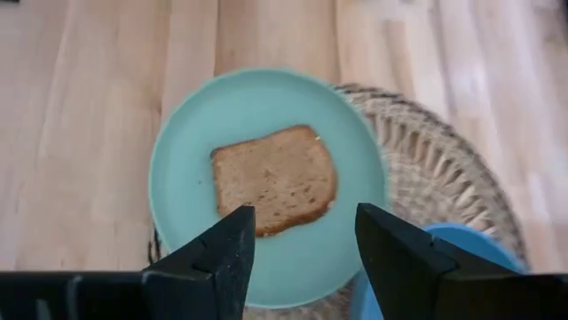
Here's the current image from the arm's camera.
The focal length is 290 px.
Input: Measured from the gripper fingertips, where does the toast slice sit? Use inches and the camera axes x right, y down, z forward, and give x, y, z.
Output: (-0.6, -0.1, 5.3)
